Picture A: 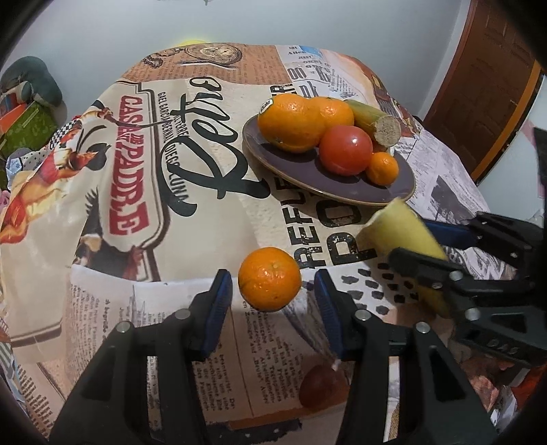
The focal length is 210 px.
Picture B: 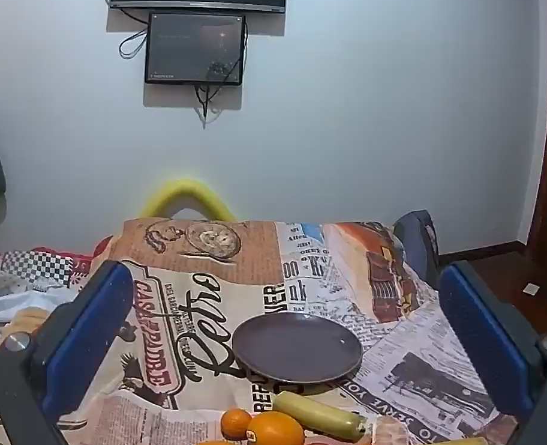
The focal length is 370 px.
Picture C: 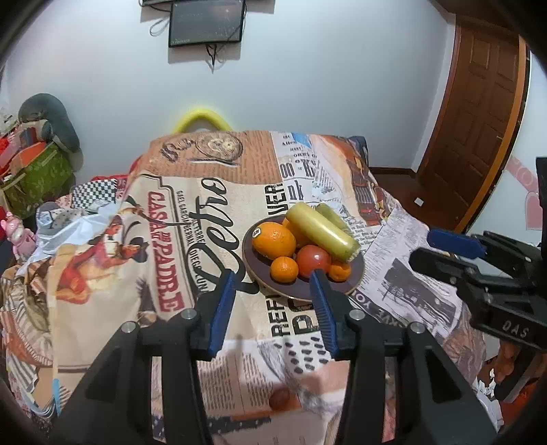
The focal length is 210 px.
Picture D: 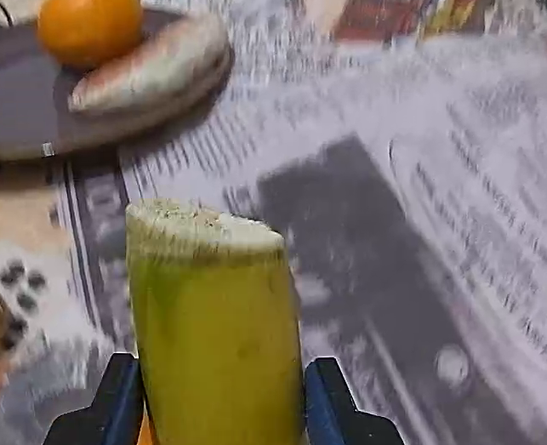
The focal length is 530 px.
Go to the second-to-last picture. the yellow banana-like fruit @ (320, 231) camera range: 275 millimeters
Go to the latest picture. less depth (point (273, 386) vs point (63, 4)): Point (273, 386)
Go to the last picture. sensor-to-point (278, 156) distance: 247 millimeters
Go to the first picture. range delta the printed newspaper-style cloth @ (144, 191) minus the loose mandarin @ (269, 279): 51 millimeters
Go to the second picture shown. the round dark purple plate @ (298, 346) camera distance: 556 millimeters
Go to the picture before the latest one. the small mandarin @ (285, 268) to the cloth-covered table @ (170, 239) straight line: 199 millimeters
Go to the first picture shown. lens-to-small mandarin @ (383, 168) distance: 172 millimeters
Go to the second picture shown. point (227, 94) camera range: 1446 millimeters
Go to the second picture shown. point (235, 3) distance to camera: 1255 millimeters
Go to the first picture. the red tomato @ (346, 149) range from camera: 164 millimeters
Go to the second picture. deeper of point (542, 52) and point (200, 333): Point (542, 52)
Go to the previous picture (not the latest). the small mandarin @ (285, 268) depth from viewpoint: 262 millimeters
